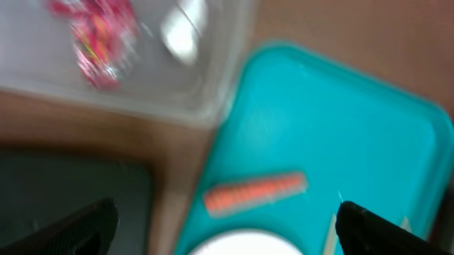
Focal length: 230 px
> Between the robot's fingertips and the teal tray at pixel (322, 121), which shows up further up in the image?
In the image, the teal tray at pixel (322, 121) appears further up.
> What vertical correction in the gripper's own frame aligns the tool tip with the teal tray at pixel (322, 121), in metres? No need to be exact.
Shift 0.05 metres down.
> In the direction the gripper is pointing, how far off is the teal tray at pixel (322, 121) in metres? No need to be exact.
That'd be 0.20 metres.
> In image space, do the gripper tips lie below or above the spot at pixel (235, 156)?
In the shot, the gripper tips are below the spot at pixel (235, 156).
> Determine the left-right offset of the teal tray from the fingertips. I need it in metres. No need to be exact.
0.12 metres right.
